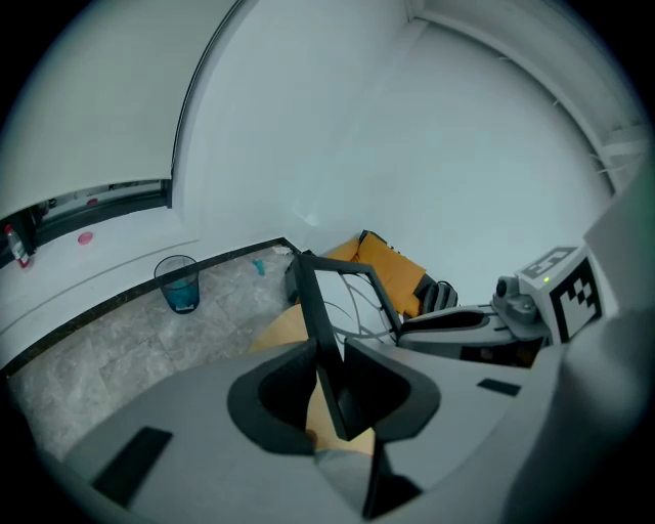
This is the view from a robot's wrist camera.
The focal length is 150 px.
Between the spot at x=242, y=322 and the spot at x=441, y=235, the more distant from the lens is the spot at x=441, y=235.
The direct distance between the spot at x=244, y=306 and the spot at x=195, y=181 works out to 30.5 in.
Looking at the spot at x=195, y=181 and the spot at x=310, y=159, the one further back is the spot at x=310, y=159.
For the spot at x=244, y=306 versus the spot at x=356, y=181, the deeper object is the spot at x=356, y=181.
